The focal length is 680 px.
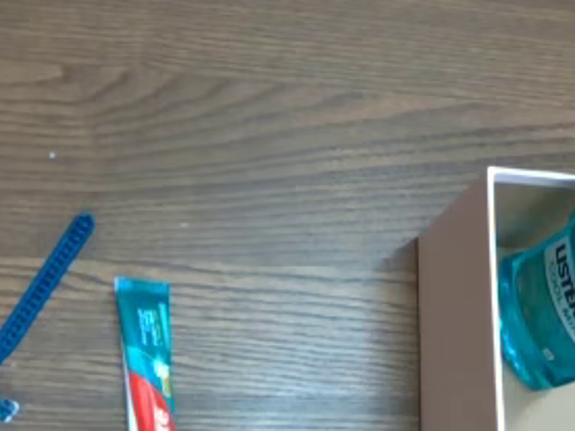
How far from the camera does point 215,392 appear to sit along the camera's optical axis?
0.358 m

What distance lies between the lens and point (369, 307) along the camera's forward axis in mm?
386

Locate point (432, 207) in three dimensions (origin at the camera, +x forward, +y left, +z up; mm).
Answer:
(415, -89, 5)

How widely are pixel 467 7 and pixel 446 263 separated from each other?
0.215 meters

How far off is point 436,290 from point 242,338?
10.8 cm

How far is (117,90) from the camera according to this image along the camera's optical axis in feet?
1.354

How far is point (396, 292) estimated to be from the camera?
0.392 metres

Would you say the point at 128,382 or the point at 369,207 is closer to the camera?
the point at 128,382

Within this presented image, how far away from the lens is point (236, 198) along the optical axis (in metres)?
0.398

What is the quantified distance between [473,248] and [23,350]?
234mm

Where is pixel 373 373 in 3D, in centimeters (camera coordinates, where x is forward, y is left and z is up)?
(37.3, -4.8, -8.8)

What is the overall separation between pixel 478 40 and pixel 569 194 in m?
0.179

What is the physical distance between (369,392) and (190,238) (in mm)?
132

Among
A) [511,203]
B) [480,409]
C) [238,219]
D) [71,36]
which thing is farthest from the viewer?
[71,36]

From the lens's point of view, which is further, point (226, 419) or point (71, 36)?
point (71, 36)

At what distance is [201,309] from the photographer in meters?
0.372

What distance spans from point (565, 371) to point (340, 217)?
0.492 ft

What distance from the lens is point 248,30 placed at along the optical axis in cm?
44.1

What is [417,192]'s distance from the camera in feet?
1.369

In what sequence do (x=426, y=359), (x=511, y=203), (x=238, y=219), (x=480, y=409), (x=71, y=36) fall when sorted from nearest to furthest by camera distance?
(x=480, y=409)
(x=511, y=203)
(x=426, y=359)
(x=238, y=219)
(x=71, y=36)

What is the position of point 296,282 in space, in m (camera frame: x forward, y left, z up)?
(0.386, -0.006, -0.038)

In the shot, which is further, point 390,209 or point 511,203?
point 390,209

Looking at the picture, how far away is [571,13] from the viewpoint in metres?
0.485
